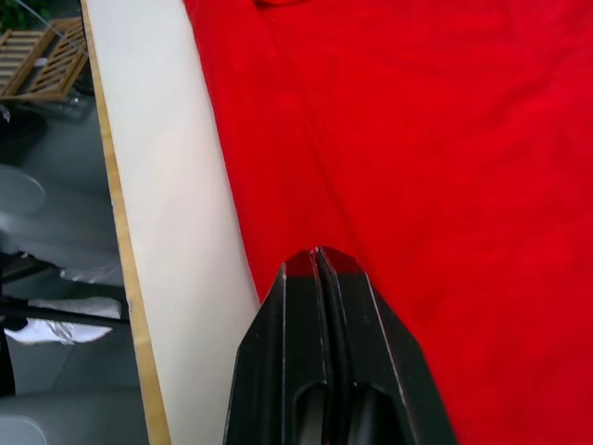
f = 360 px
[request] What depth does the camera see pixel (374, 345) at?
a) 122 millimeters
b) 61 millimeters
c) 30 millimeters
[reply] b
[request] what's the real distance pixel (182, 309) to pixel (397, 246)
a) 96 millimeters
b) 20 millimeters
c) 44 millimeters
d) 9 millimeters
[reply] a
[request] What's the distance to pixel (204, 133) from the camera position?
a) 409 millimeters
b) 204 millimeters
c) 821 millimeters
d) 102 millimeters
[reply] b
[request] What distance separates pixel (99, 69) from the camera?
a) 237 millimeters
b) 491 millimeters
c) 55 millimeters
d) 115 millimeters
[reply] a
